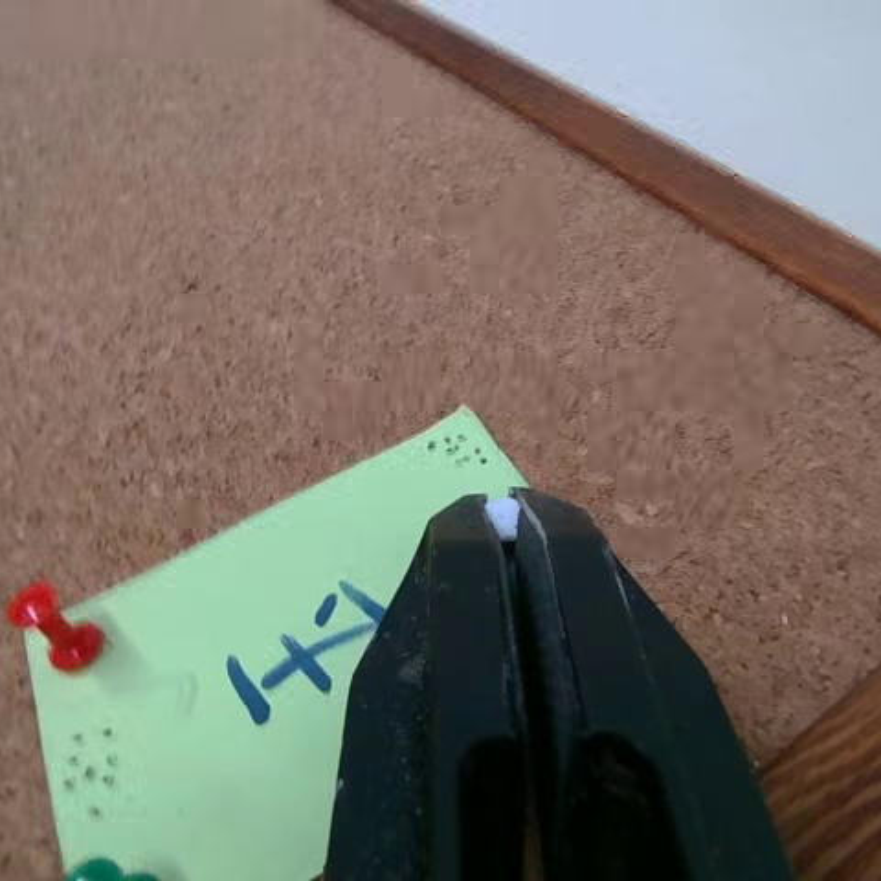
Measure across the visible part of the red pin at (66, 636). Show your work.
True span ≈ 1.5 cm
Opposite edges: (20, 590), (93, 663)
Apparent span = sqrt((93 - 20)^2 + (663 - 590)^2) = 103 px
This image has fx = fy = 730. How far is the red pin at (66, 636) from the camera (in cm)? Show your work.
Depth = focal length * true span / apparent span = 730 * 1.5 / 103 = 10.6 cm
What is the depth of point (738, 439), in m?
0.12
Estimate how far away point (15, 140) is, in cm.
19.5
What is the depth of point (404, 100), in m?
0.19
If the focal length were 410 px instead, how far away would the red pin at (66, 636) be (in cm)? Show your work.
Depth = focal length * true span / apparent span = 410 * 1.5 / 103 = 6.0 cm
